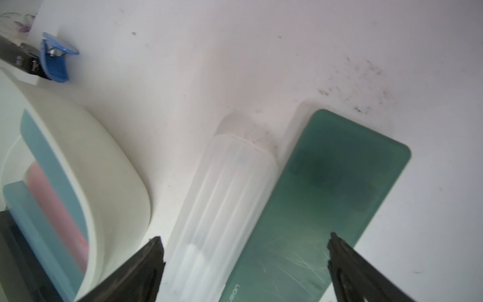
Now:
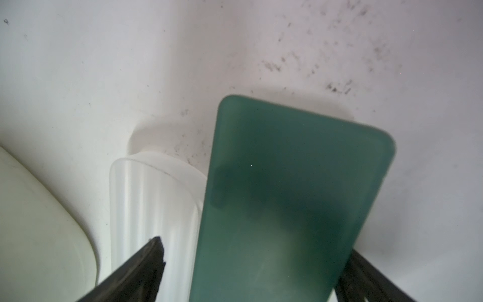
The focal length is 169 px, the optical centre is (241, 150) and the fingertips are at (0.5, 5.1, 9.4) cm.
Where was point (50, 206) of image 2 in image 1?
[127, 165]
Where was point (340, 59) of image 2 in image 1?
[364, 94]
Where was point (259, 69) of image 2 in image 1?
[314, 92]
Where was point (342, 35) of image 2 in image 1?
[366, 82]
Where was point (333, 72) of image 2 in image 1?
[359, 101]
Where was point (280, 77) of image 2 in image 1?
[327, 99]
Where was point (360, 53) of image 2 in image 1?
[375, 93]
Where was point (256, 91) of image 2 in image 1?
[311, 105]
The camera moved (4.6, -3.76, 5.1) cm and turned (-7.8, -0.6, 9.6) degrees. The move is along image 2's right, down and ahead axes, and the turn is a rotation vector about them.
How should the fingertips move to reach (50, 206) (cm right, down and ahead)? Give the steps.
In image 1: (127, 165)
Lens distortion: small
With the camera's turn undone = (127, 165) rotated by (7.8, 0.6, -9.6) degrees = (133, 160)
Shift in x = 133 - 50 = 83 px
Pixels from centre = 133 - 241 = -108 px
Depth = (focal length * move right - pixels from centre * move ahead) / shift = (169 * 4.6 - (-108) * 5.1) / 83 = (777.4 - (-550.8)) / 83 = 1328.2 / 83 = 16.0 cm
Right of the camera: about -18.1 cm
Down from the camera: about 5.0 cm
From the fingertips = (right, down, depth) - fingertips = (-18.1, 5.0, 16.0) - (0.5, 5.1, 9.4) = (-18.6, -0.1, 6.6) cm
Between the fingers? no
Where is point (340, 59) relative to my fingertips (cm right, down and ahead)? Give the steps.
In image 1: (364, 94)
Lens distortion: small
With the camera's turn undone = (364, 94) rotated by (7.8, 0.6, -9.6) degrees = (361, 45)
Shift in x = 361 - 340 = 21 px
Pixels from centre = 361 - 241 = 120 px
Depth = (focal length * move right - pixels from centre * move ahead) / shift = (169 * 4.6 - 120 * 5.1) / 21 = (777.4 - 612) / 21 = 165.4 / 21 = 7.9 cm
Right of the camera: about 4.6 cm
Down from the camera: about -4.0 cm
From the fingertips = (right, down, depth) - fingertips = (4.6, -4.0, 7.9) - (0.5, 5.1, 9.4) = (4.1, -9.1, -1.5) cm
Between the fingers? no
